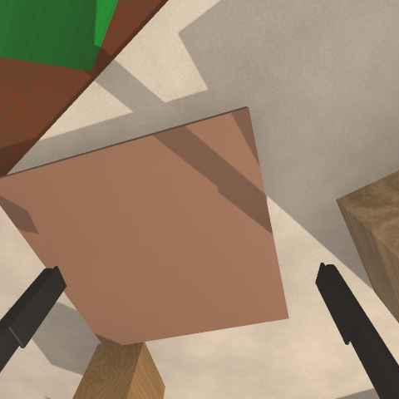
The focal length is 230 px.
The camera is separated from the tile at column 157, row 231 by 10.1 cm.
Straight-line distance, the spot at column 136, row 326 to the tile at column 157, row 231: 6.5 cm.
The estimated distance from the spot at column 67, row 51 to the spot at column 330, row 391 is 23.9 cm.
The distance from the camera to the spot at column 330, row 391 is 15.9 cm.
